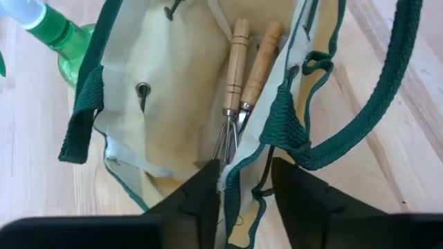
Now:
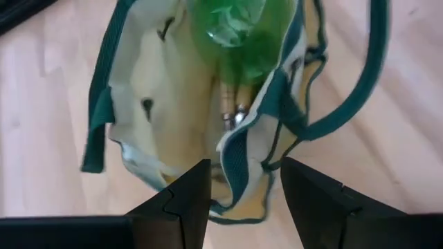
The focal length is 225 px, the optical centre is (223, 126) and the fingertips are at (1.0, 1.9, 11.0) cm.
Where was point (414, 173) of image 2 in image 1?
[424, 194]
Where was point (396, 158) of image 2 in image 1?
[405, 175]
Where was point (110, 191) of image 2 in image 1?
[98, 176]
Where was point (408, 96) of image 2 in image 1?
[427, 107]
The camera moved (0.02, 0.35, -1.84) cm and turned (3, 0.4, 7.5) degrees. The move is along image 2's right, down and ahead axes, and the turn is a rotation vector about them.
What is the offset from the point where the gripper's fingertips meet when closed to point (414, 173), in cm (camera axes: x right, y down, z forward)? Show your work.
Same point in image 1: (424, 194)
Lens distortion: small
Without the rotation = (424, 194) rotated by (-3, -0.4, -7.5) degrees = (432, 179)
Disparity in x = 432 - 414 = 18 px
Pixels from centre = 432 - 223 = 209 px
Depth = (focal length × move right - pixels from centre × move ahead) / disparity = (225 × 0.02 - 209 × (-1.84)) / 18 = (4.5 - (-384.56)) / 18 = 389.06 / 18 = 21.6 cm
Right of the camera ≈ 18.7 cm
Down from the camera ≈ 4.6 cm
Offset = (right, down, depth) - fingertips = (18.7, 4.6, 21.6) - (1.0, 1.9, 11.0) = (17.7, 2.7, 10.6) cm
Is that point where the fingertips would close? no
